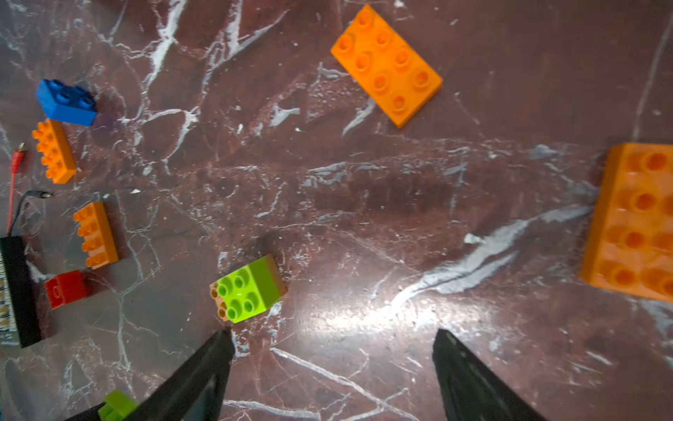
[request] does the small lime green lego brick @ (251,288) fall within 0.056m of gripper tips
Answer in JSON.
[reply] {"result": false}
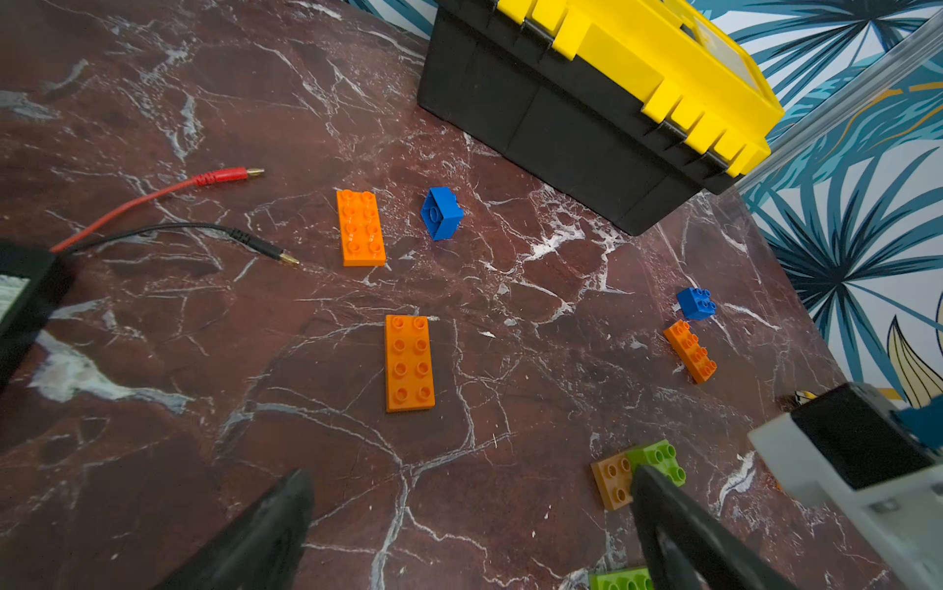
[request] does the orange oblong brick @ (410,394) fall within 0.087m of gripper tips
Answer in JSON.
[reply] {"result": false}
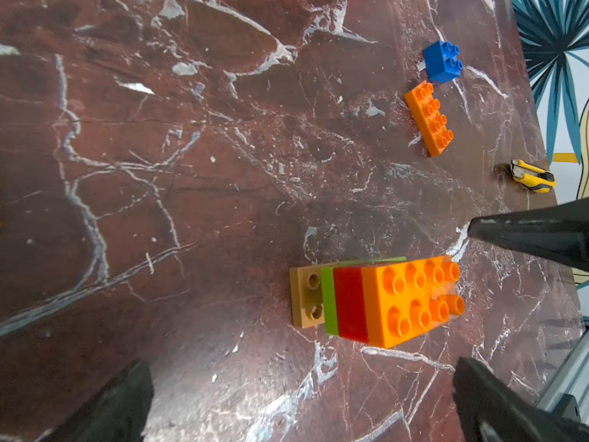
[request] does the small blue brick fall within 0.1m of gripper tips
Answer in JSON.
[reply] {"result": false}
